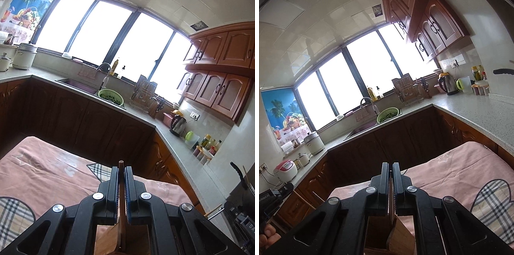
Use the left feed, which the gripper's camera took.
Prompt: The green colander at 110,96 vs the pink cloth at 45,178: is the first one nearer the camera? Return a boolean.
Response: False

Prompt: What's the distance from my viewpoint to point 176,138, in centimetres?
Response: 142.7 cm from the camera.

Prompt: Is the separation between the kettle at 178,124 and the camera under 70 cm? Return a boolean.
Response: False

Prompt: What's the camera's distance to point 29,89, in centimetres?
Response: About 109.9 cm from the camera.

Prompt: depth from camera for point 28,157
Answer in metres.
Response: The depth is 0.327 m.

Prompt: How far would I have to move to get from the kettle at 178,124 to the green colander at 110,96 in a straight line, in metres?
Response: About 0.902 m, straight-line.

